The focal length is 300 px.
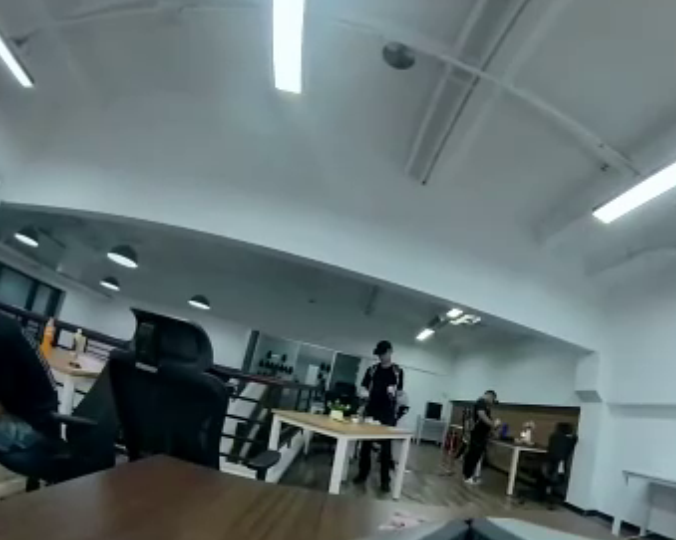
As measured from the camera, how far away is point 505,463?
384.0 centimetres

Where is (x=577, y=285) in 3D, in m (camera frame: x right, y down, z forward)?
(2.858, 0.020, 2.931)

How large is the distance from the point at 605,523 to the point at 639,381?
1.754m

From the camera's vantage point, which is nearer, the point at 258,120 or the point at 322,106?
the point at 322,106

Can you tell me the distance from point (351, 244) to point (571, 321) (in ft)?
8.736

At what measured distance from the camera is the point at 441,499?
2526 mm

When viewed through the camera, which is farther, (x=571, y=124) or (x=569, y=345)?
(x=569, y=345)

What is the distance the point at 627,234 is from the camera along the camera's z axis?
2.282 meters

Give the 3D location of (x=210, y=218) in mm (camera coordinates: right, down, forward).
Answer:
(-1264, -537, 3218)

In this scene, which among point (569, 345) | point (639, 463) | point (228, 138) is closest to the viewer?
point (639, 463)

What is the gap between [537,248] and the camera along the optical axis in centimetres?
311.4

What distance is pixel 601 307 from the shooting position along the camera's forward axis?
2.813 m

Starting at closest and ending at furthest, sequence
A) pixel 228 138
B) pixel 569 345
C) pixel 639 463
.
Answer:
pixel 639 463, pixel 569 345, pixel 228 138

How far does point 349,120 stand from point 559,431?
13.827ft

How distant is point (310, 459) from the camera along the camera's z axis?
3706mm

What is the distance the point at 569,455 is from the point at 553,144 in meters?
3.536

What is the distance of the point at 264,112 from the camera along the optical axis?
11.422ft

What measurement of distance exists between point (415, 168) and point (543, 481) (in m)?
4.286

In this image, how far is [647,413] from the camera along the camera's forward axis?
1716 millimetres

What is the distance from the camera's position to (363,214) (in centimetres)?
322.0

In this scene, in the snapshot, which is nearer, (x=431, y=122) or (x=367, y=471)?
(x=431, y=122)

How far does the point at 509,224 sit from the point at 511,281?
0.742 meters

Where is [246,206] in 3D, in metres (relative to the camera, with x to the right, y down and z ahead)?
(-0.914, -0.642, 3.254)
